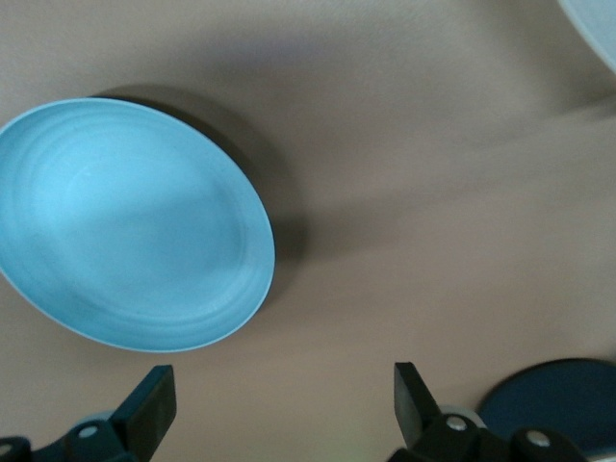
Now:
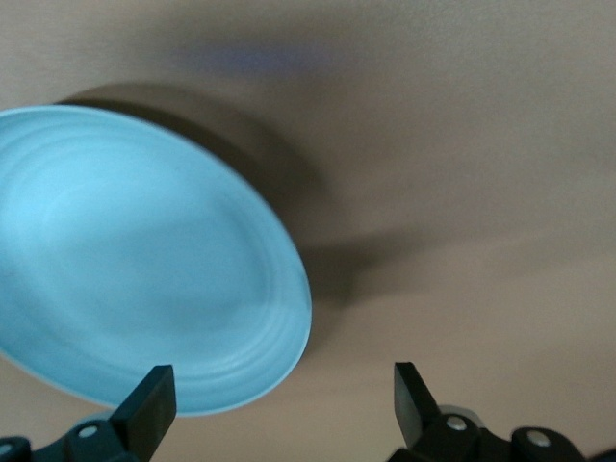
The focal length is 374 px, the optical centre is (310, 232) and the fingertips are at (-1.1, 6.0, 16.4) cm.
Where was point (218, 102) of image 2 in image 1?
[208, 100]
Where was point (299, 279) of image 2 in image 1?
[267, 245]
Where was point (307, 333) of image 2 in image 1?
[268, 286]
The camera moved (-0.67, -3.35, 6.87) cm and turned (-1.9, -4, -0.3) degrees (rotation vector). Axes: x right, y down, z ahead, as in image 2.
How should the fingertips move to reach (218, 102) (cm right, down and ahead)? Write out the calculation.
Same point in image 1: (208, 100)
Lens distortion: small
Corrected for the turn = (208, 100) rotated by (1.9, 4, 0.3) degrees = (235, 88)
Parallax in x = 235 − 218 = 17 px
Pixels from centre = 235 − 310 = -75 px
Depth = (focal length × move right − pixels from centre × move ahead) / parallax = (374 × (-0.67) − (-75) × 6.87) / 17 = (-250.58 − (-515.25)) / 17 = 264.67 / 17 = 15.6 cm
Right of the camera = (x − centre x) × depth / focal length = (218 − 310) × 15.6 / 374 = -3.8 cm
Down from the camera = (y − centre y) × depth / focal length = (102 − 232) × 15.6 / 374 = -5.4 cm
From the fingertips = (right, down, depth) − fingertips = (-3.8, -5.4, 15.6) − (-1.1, 6.0, 16.4) = (-2.7, -11.4, -0.8) cm
Between the fingers? no
